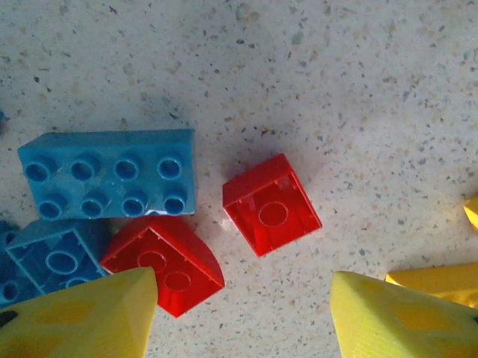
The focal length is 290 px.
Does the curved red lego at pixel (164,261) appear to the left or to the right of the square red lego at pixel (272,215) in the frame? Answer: left
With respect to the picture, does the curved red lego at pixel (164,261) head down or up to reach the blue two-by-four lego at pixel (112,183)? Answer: up
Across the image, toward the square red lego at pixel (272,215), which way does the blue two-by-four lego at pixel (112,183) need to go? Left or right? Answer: right
